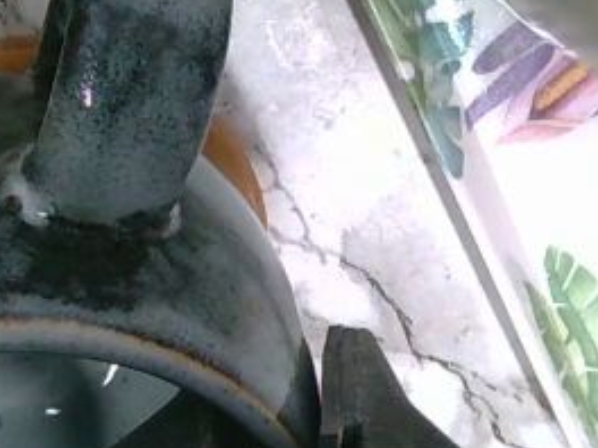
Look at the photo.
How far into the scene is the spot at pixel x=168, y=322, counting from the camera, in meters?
I'd say 0.099m.
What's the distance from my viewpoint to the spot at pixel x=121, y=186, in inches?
Roughly 3.8in from the viewpoint.
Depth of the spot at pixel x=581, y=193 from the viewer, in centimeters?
19.9cm from the camera.
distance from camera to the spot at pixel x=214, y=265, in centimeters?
That's 10.9cm.
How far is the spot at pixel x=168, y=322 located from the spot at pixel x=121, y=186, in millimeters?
It's about 16mm.
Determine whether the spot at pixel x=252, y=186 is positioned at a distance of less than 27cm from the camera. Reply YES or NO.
YES.
